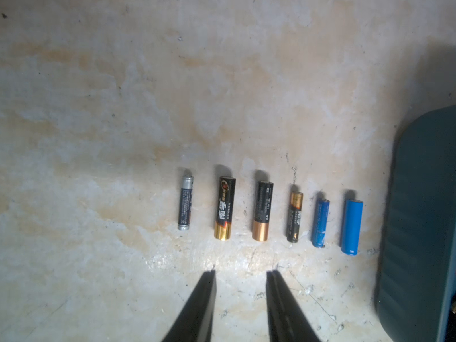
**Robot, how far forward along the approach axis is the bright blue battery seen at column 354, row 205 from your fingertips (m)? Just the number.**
0.081

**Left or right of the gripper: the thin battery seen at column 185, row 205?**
left

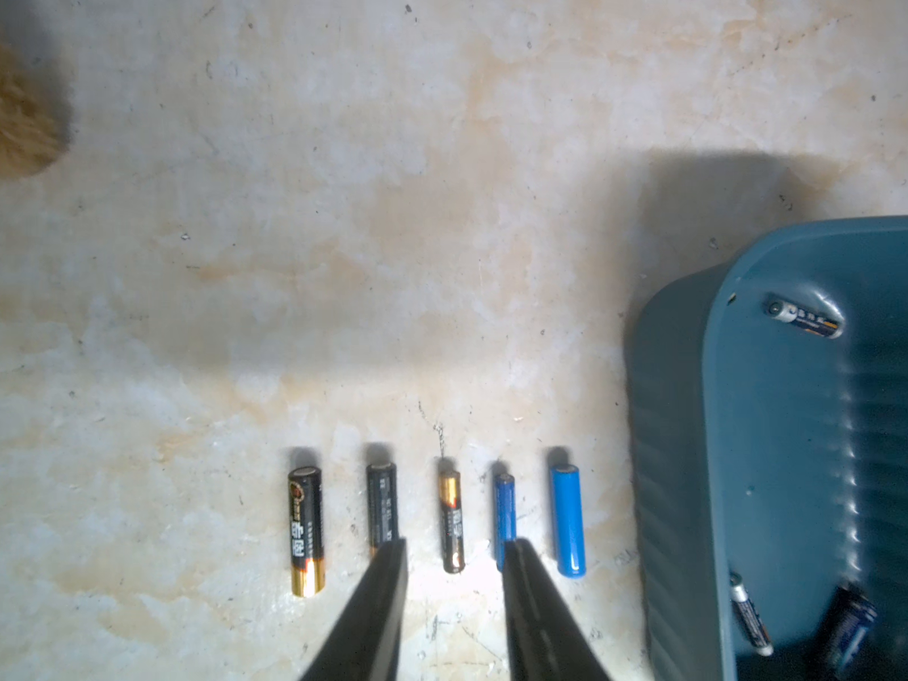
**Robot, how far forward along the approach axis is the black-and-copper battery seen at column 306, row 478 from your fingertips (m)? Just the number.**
0.058

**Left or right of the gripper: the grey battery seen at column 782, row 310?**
right

